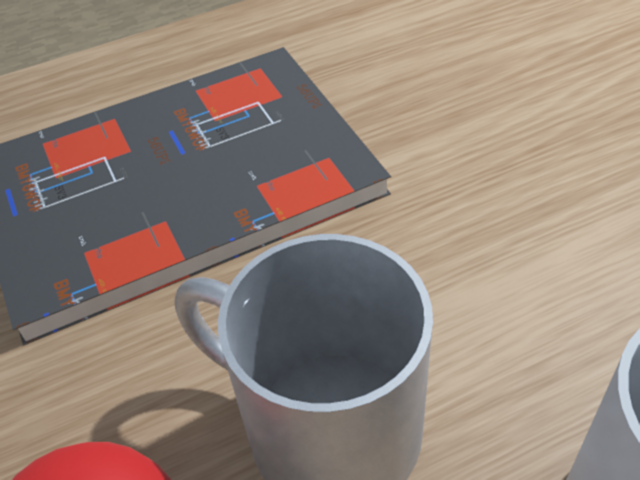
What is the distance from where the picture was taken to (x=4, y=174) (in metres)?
0.454

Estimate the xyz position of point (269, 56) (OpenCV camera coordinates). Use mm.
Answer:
(-35, -127, 516)

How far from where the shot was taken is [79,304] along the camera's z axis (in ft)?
1.275

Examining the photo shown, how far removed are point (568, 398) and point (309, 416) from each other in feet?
0.502

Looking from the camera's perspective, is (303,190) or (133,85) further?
(133,85)

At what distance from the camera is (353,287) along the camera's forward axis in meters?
0.323

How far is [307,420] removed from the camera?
0.258 m

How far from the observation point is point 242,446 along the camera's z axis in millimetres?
344

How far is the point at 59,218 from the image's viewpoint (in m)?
0.426

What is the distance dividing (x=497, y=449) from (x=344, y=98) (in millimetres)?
262

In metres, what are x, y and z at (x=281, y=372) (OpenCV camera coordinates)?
(-0.019, 0.064, 0.360)

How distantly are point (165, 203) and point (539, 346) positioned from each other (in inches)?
8.60

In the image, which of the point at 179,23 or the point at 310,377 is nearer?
the point at 310,377

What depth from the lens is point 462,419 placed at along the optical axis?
0.346 metres

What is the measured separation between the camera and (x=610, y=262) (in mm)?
400

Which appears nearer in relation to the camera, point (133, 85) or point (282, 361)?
point (282, 361)

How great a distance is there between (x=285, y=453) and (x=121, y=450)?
0.062 meters

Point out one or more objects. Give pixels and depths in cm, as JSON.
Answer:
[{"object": "book", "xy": [171, 189], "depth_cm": 43.6}]
